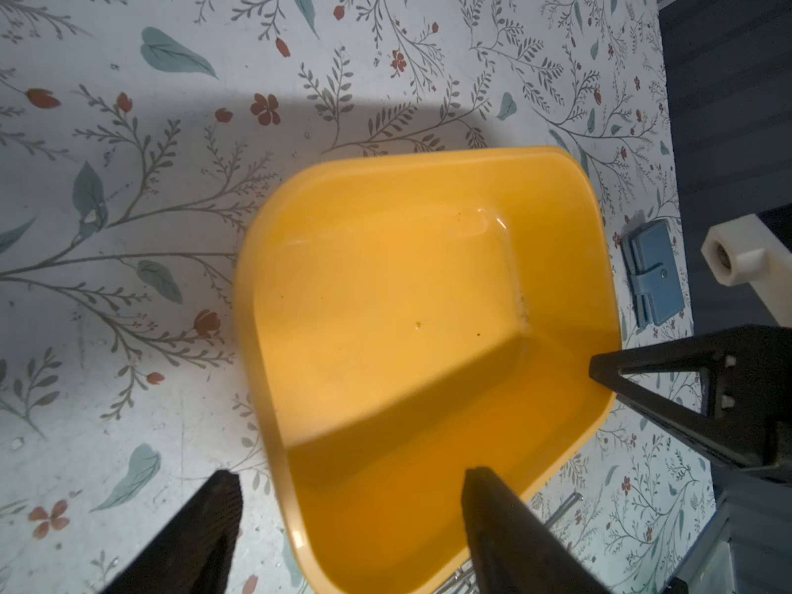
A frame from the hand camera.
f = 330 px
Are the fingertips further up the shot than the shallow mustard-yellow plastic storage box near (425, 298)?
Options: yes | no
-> no
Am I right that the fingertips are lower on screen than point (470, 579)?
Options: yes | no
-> no
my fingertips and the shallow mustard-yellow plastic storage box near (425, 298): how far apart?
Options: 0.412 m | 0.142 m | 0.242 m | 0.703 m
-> 0.142 m
